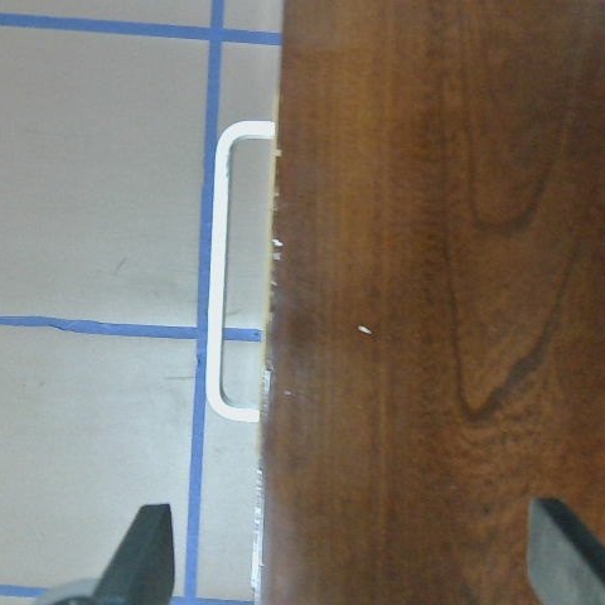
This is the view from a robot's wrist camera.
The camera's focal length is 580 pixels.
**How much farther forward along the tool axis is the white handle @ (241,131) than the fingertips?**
33.4 centimetres.

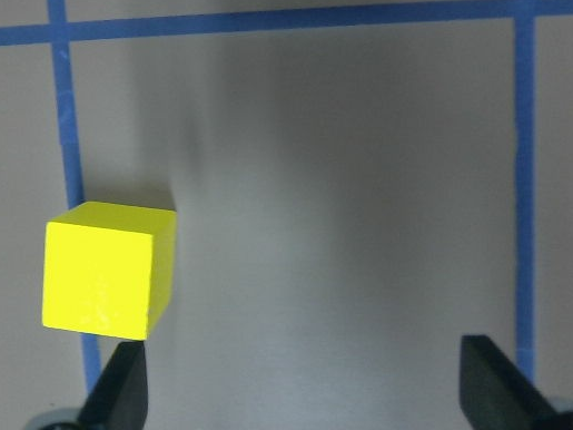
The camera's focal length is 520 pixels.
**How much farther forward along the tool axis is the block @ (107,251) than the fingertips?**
7.6 centimetres.

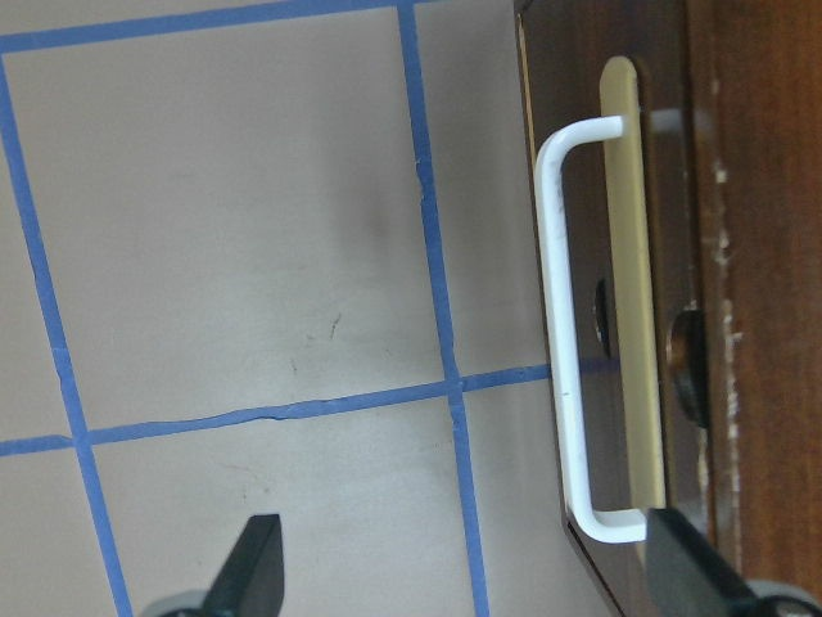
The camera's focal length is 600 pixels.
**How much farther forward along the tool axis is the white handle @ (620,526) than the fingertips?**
7.3 centimetres.

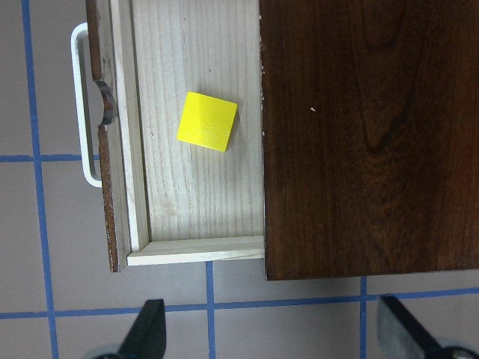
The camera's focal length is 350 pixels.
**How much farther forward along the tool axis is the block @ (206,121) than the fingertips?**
19.4 centimetres.

